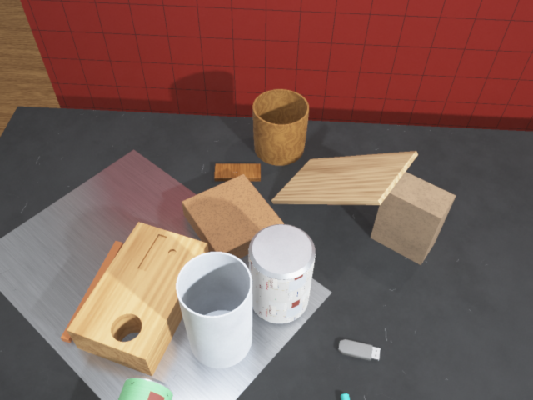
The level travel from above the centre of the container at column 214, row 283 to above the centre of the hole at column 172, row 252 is 4.4 inches.
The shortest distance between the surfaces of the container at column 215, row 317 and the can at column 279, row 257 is 0.5 inches.
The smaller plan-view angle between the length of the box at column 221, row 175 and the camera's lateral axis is 1 deg.
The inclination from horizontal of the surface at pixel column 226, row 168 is 0 deg.
